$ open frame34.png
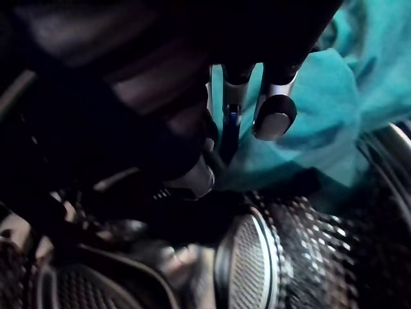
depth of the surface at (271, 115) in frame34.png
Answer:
9.6 cm
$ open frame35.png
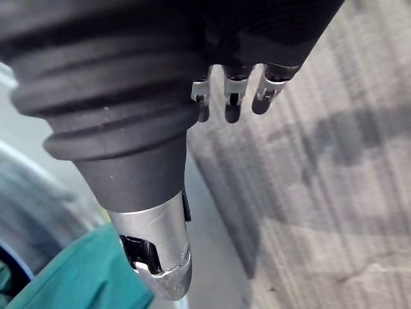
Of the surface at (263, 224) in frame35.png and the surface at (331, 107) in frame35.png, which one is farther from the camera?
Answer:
The surface at (263, 224) in frame35.png
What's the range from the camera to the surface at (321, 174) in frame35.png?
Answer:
35.0 cm
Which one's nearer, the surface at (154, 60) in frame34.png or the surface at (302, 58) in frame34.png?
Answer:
The surface at (154, 60) in frame34.png
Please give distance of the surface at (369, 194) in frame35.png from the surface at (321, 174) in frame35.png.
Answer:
8.4 cm
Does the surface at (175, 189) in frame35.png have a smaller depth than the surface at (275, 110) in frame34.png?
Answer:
Yes
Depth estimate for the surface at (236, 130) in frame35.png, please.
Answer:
37.6 cm
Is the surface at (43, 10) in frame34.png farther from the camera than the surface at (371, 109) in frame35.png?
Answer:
No
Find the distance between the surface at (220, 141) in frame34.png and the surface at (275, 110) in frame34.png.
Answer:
4.0 cm
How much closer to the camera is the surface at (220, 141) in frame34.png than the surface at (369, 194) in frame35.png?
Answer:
21.0 cm
